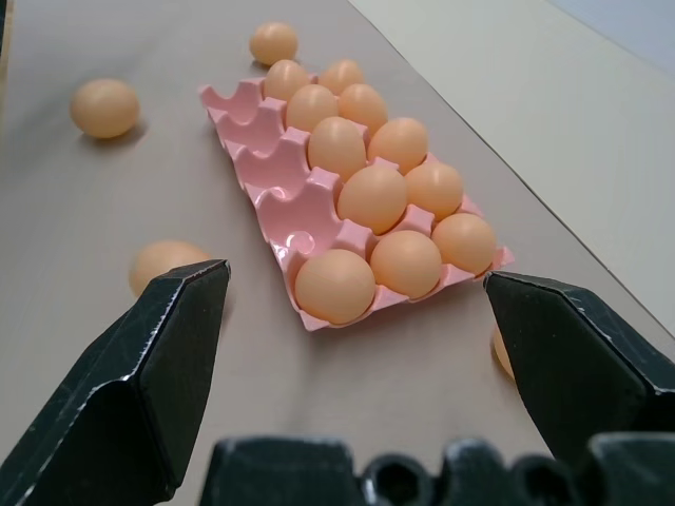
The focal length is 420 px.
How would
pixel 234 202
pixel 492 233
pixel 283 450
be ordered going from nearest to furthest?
pixel 283 450 < pixel 492 233 < pixel 234 202

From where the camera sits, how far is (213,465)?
4.6cm

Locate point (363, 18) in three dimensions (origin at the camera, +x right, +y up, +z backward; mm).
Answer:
(40, 305, -540)

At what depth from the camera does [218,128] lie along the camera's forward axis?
11.58 inches

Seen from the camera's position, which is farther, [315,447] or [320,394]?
[320,394]

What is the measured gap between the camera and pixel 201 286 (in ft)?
0.267

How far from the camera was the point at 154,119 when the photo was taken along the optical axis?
1.096 feet

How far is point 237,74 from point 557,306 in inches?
15.64

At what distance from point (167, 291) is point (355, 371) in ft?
0.521

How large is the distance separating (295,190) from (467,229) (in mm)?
113

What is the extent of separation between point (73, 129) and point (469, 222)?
29.6cm

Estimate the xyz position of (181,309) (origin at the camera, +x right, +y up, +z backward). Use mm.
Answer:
(-25, -10, -70)

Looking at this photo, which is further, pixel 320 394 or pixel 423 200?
pixel 423 200

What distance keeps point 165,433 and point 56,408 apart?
0.016 meters

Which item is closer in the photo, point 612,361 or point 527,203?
point 612,361

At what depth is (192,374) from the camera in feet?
0.243

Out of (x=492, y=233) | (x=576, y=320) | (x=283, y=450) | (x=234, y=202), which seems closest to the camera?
(x=283, y=450)

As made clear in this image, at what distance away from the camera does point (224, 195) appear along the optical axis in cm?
28.9

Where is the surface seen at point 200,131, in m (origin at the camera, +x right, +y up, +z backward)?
(-0.105, 0.097, -0.333)

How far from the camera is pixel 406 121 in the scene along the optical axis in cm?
29.5

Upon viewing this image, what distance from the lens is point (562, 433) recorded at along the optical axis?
0.073 meters

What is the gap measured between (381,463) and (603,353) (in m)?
0.039

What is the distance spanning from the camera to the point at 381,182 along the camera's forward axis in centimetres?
24.4
